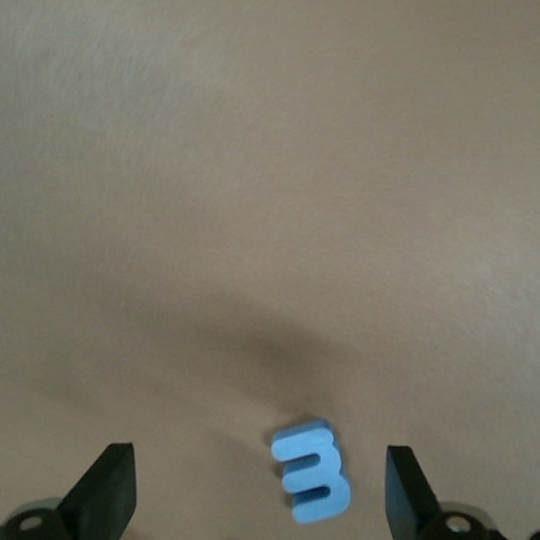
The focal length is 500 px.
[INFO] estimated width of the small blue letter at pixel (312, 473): 1 inch
